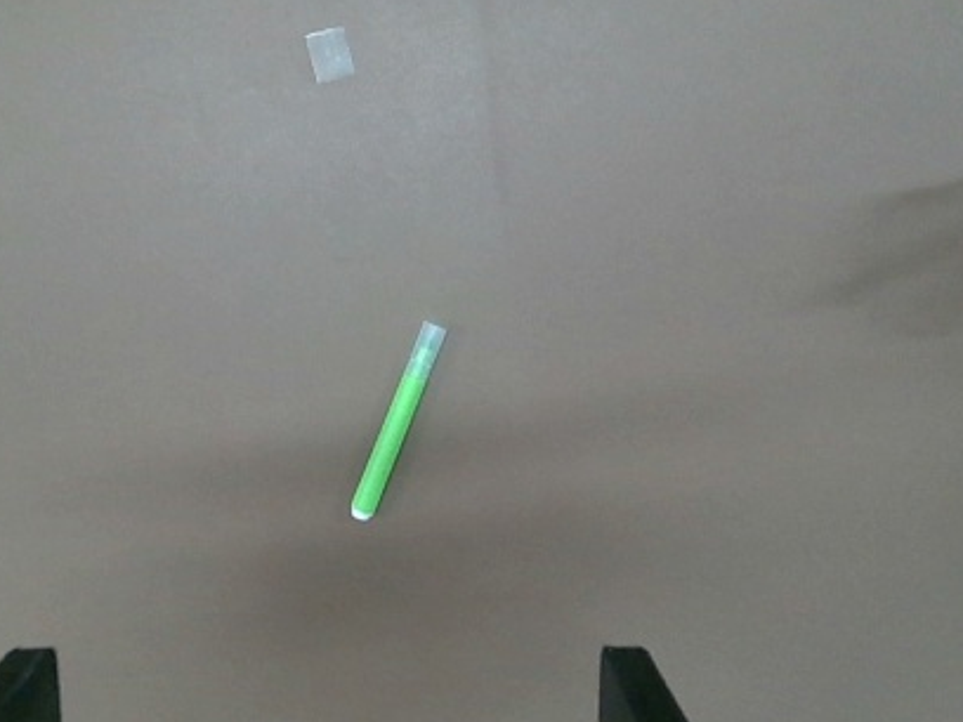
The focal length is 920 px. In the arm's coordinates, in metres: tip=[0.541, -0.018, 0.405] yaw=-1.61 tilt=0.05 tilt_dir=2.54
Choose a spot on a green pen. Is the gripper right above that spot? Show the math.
Green pen: pixel (416, 376)
Going straight down, the gripper lands at: (390, 337)
Error right in the image ≈ 0.016 m
Error up in the image ≈ -0.024 m
Image right, in the arm's axes = (cos(yaw), sin(yaw)) = (cos(-1.61), sin(-1.61)) = (-0.039, -0.999)
Image up, in the arm's axes = (-sin(yaw), cos(yaw)) = (0.999, -0.039)
Move = error right × image right + error up × image up = 0.016 × (-0.039, -0.999) + (-0.024) × (0.999, -0.039) = (-0.025, -0.015) m
New position = tip + move = (0.541, -0.018) + (-0.025, -0.015) = (0.516, -0.033) m
Distance to move = √((-0.025)² + (-0.015)²) = 0.029 m
Lined up (within 0.02 m)? 0.029 ≥ 0.02, so no
